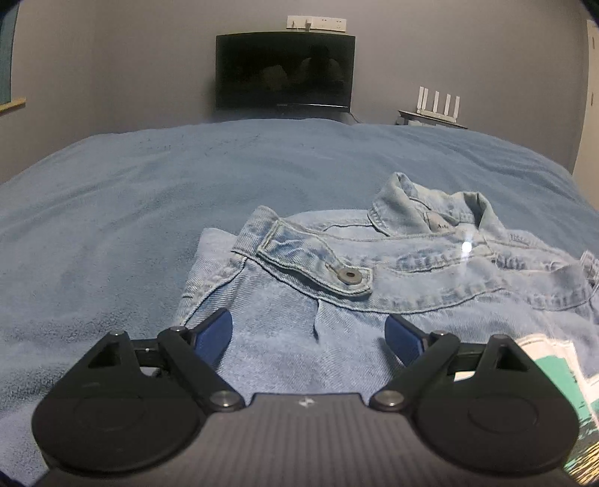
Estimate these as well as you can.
> Compute the depth of the spot at <106, 49> in camera coordinates.
A. 392 centimetres B. 655 centimetres C. 235 centimetres D. 141 centimetres
D
> Compute the depth of the spot at <492, 391> in camera coordinates.
A. 8 centimetres B. 5 centimetres
B
> Compute the depth of the spot at <135, 72> in camera coordinates.
A. 330 centimetres B. 706 centimetres C. 1509 centimetres D. 154 centimetres
D
> Compute the depth of the spot at <355, 202> in camera coordinates.
A. 143 centimetres B. 39 centimetres C. 74 centimetres
B
> Compute the depth of the spot at <389, 94> in camera coordinates.
A. 155 centimetres B. 69 centimetres C. 103 centimetres
A
> Compute the depth of the spot at <268, 447> in camera coordinates.
A. 15 centimetres B. 4 centimetres C. 8 centimetres
B
> What's the camera's distance to the spot at <207, 48>?
A. 77 centimetres B. 546 centimetres C. 148 centimetres D. 284 centimetres
C
> Length of the straight line joining the spot at <135, 72> and the spot at <389, 94>?
A. 120 centimetres B. 190 centimetres
B
